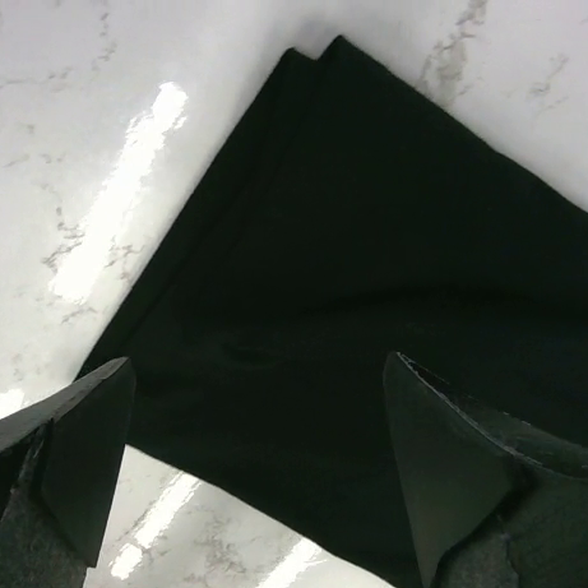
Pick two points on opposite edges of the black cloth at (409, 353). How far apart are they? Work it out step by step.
Physical size ≈ 22.7 cm
Edges: (294, 528), (530, 173)
Size in pixels = √((530 − 294)² + (528 − 173)²) = 426 px
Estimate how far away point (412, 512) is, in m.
0.12
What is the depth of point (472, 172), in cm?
22.1
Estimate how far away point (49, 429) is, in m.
0.09
